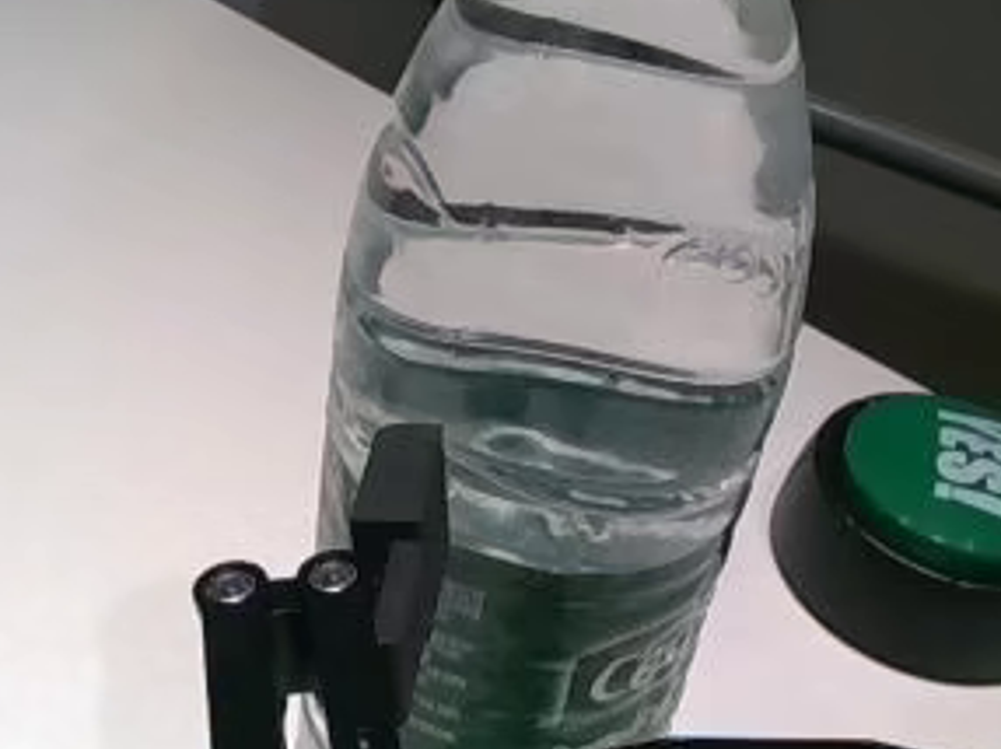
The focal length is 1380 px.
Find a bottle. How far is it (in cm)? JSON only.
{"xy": [586, 204], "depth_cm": 15.7}
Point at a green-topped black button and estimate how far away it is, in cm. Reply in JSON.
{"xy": [897, 526], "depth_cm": 33.7}
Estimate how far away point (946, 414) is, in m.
0.371
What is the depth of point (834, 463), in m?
0.357
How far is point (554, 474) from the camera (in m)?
0.170
